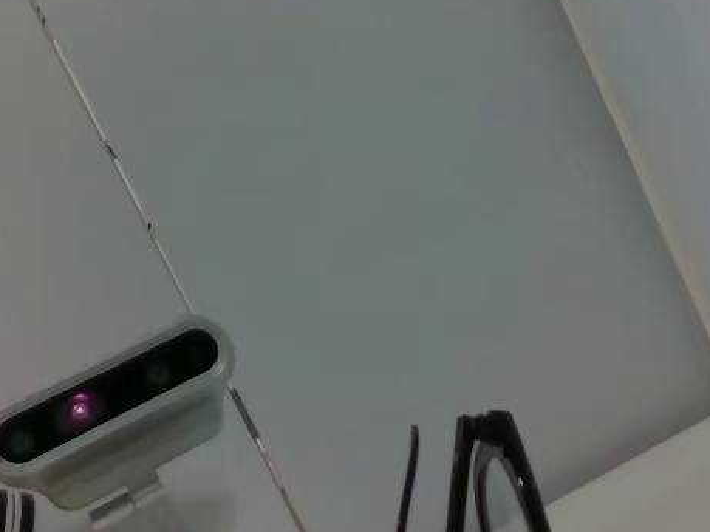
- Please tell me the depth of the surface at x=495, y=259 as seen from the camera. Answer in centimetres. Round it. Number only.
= 77
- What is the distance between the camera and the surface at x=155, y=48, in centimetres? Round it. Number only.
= 69
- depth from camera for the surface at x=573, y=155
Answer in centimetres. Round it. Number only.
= 78
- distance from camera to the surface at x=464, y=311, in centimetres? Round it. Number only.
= 76
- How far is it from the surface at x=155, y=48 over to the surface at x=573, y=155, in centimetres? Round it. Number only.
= 34
